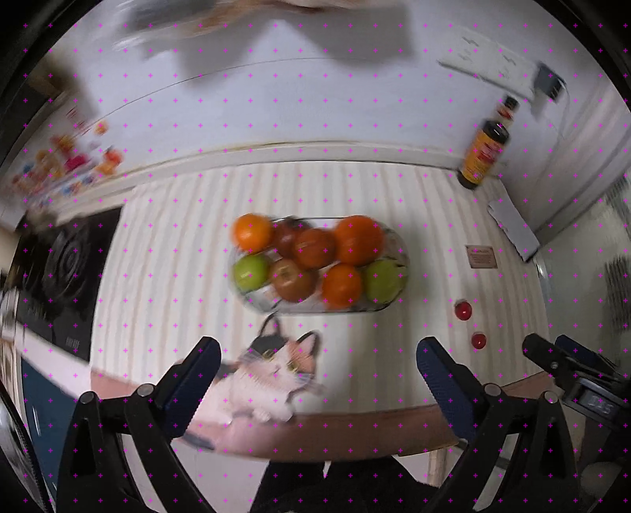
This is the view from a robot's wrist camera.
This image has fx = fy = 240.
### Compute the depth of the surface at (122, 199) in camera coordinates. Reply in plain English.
Somewhere near 47.6 cm.

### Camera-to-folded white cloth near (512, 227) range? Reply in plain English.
Estimated at 40.7 cm.

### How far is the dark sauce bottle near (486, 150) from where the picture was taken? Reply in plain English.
It's 35.2 cm away.

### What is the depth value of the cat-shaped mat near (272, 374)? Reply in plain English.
33.1 cm or so.

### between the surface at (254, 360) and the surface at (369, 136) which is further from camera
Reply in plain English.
The surface at (369, 136), I'd say.

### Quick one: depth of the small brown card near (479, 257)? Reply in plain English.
Estimated at 39.7 cm.

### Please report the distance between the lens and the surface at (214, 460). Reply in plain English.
The camera is 85.9 cm from the surface at (214, 460).

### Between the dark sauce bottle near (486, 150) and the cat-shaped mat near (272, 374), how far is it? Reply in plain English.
About 56.2 cm.

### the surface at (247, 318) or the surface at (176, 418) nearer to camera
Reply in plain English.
Looks like the surface at (176, 418).

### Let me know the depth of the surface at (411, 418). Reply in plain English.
29.7 cm or so.

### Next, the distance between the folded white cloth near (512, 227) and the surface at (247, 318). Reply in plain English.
Close to 57.6 cm.

